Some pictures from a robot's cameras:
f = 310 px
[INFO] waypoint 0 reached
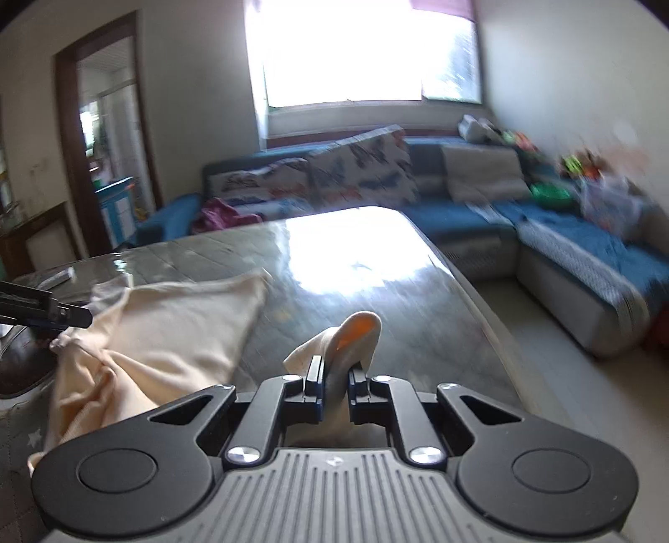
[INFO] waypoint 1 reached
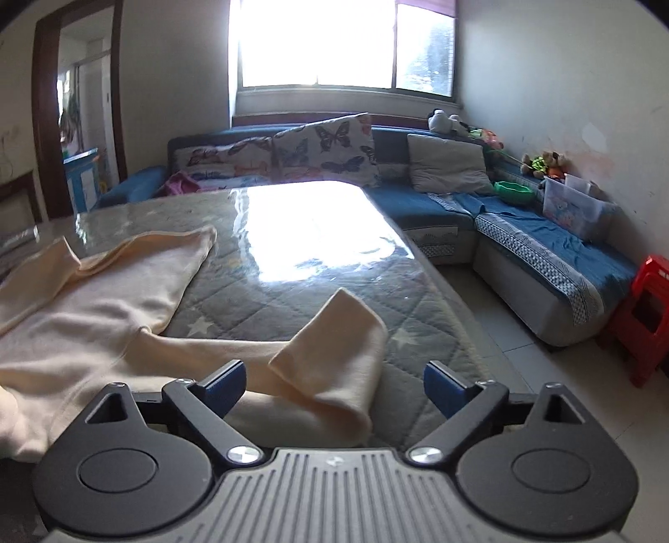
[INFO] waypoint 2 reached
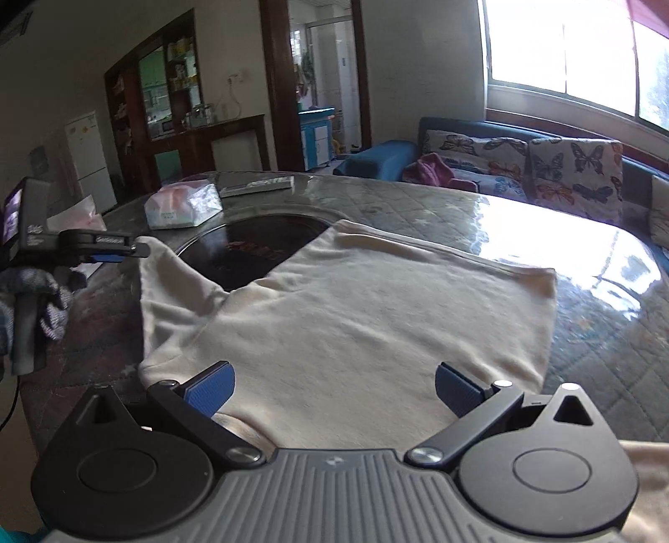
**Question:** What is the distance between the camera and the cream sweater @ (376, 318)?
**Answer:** 0.8ft

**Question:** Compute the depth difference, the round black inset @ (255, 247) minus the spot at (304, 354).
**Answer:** 0.6ft

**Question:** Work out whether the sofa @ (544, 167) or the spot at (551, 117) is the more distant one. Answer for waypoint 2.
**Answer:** The spot at (551, 117)

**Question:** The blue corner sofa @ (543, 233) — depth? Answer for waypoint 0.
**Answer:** 3.9ft

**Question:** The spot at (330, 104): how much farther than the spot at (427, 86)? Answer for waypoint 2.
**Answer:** 7.0ft

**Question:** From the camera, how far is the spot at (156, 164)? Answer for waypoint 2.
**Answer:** 10.4ft

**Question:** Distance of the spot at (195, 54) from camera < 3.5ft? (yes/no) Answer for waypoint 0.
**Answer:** No

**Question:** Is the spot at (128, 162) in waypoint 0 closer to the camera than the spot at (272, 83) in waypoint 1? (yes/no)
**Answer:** No

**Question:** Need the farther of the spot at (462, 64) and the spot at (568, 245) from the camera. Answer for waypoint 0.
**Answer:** The spot at (462, 64)

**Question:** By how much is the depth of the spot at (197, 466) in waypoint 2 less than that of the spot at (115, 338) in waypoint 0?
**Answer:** 0.8ft

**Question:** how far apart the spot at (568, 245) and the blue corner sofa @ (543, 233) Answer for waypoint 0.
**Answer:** 0.5ft

